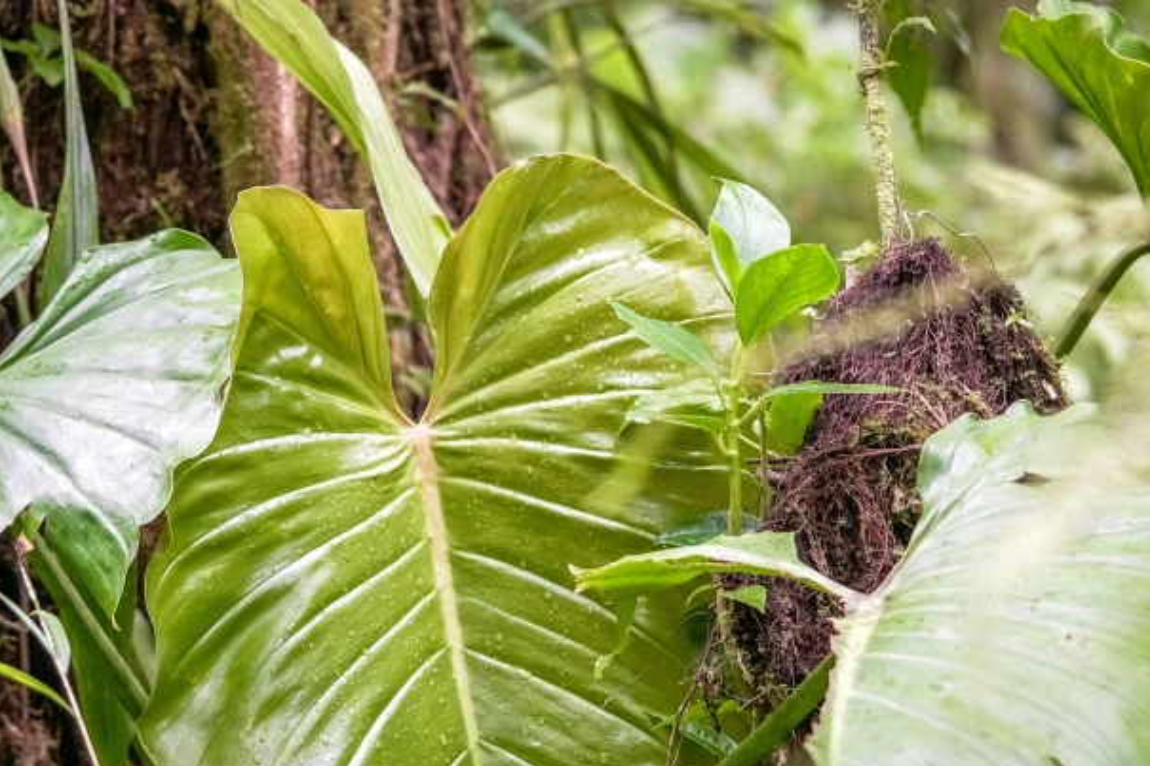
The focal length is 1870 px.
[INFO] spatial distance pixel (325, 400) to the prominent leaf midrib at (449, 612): 0.6 feet
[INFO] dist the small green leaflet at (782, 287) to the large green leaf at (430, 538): 1.0 feet
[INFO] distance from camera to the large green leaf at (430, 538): 4.1 feet
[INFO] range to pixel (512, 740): 3.9 feet
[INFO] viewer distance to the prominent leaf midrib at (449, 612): 4.1 feet
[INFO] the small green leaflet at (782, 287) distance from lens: 3.6 feet
